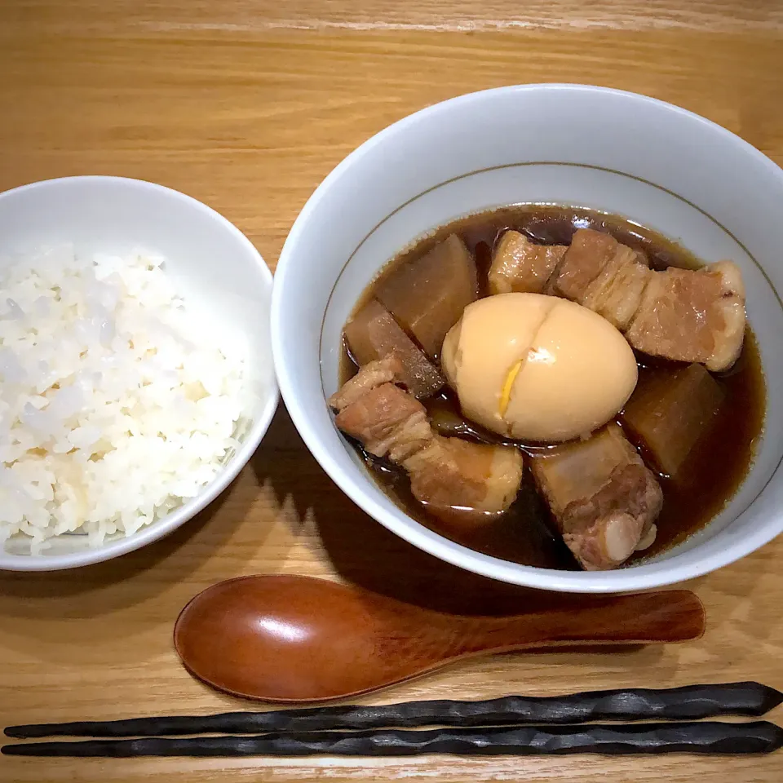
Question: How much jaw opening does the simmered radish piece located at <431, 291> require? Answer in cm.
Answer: 2.4

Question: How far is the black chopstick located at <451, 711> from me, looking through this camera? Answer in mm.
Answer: 288

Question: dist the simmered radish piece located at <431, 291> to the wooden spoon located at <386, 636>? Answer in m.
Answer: 0.101

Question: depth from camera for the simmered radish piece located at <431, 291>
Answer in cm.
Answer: 30.1

